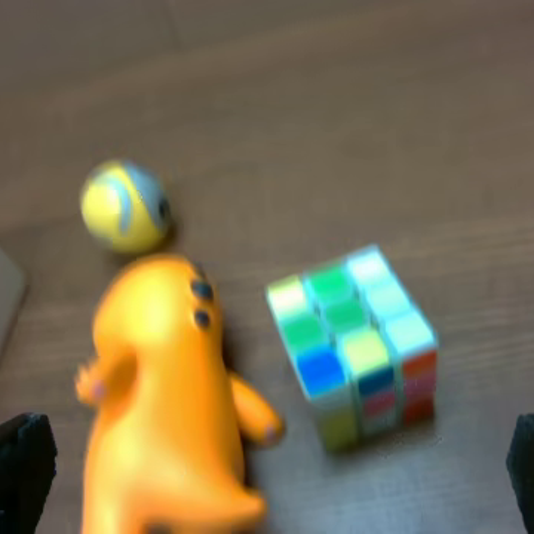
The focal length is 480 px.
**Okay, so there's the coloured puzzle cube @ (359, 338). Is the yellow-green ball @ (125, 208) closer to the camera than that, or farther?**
Farther.

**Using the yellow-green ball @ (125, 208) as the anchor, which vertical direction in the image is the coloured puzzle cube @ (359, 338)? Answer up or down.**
Down.

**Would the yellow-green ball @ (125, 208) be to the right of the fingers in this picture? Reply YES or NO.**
NO.

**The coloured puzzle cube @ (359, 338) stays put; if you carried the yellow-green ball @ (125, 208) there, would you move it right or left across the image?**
Right.

